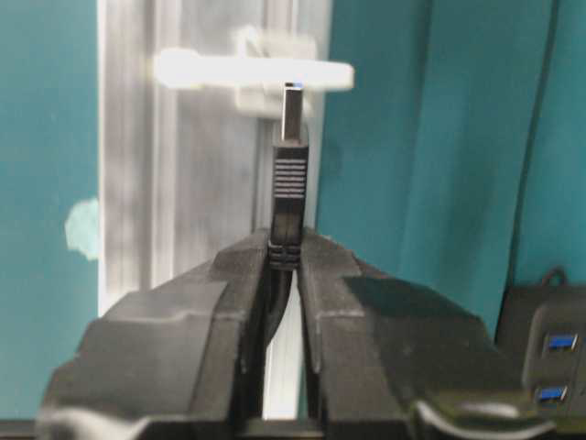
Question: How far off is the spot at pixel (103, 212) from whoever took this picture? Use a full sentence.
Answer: Along the camera's viewing axis, the spot at pixel (103, 212) is 15.5 cm out.

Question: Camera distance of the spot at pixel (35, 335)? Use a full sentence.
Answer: Looking through the camera, the spot at pixel (35, 335) is about 18.0 cm away.

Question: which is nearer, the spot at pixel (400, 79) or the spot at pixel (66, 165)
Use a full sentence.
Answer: Of the spot at pixel (400, 79) and the spot at pixel (66, 165), the lower depth value goes to the spot at pixel (66, 165).

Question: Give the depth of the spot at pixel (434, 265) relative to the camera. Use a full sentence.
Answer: The distance from the camera to the spot at pixel (434, 265) comes out to 21.6 cm.

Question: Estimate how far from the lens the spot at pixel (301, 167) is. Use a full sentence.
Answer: The distance from the camera to the spot at pixel (301, 167) comes out to 13.6 cm.

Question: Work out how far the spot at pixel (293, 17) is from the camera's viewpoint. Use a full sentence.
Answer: The spot at pixel (293, 17) sits 14.7 cm from the camera.

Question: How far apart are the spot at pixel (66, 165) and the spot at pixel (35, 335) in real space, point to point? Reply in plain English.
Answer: Straight-line distance, the spot at pixel (66, 165) to the spot at pixel (35, 335): 5.3 cm.

